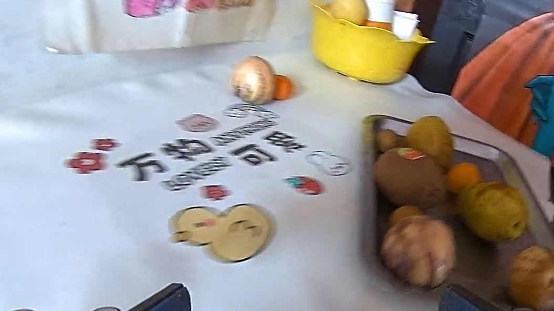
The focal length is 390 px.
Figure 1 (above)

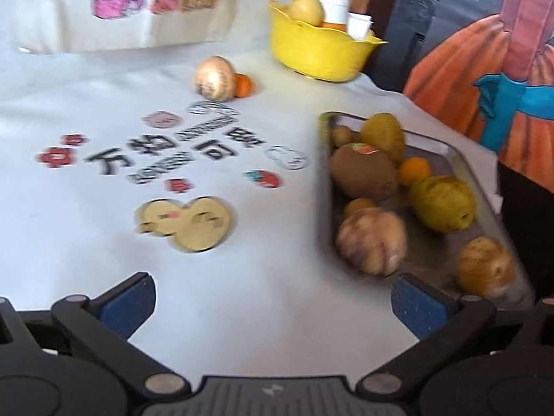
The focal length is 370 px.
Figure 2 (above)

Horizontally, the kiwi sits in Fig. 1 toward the right.
